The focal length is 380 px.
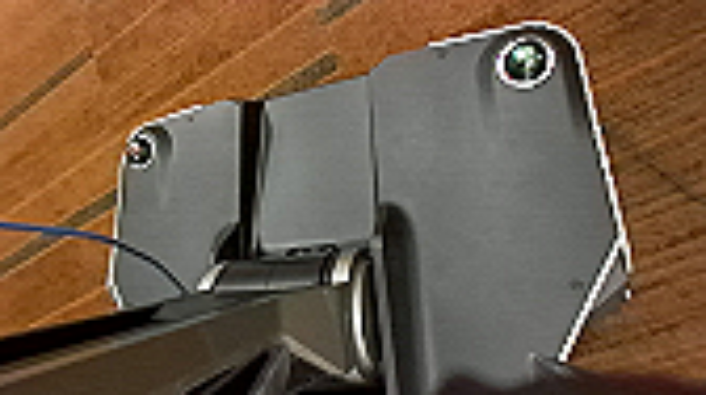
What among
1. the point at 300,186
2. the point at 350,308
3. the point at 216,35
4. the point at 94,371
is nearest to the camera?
the point at 94,371

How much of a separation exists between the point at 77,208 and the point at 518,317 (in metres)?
1.128

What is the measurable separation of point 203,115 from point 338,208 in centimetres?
25.4

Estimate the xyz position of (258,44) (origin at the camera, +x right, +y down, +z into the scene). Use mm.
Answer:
(-208, -342, 844)

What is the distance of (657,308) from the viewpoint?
559 mm

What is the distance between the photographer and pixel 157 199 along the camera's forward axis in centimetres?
56.2

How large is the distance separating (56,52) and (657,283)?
1.456 m

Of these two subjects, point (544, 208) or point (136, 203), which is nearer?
point (544, 208)

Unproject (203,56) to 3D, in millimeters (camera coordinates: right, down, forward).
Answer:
(-347, -330, 888)

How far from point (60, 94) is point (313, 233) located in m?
0.944

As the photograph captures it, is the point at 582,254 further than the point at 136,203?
No

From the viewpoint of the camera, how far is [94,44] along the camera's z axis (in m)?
1.040

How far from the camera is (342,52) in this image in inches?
30.62

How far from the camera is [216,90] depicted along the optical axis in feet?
2.942

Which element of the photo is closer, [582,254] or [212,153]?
[582,254]

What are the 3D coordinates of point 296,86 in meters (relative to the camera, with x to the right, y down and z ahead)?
(-0.118, -0.237, 0.807)

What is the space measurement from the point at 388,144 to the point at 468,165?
0.313 feet

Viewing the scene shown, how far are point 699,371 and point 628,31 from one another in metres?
0.512

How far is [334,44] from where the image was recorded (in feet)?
2.578

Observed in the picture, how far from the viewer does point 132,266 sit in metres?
0.557

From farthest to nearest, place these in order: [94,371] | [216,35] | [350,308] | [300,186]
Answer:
[216,35], [300,186], [350,308], [94,371]

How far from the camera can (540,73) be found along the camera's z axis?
15.92 inches

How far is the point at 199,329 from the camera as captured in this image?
0.180 meters
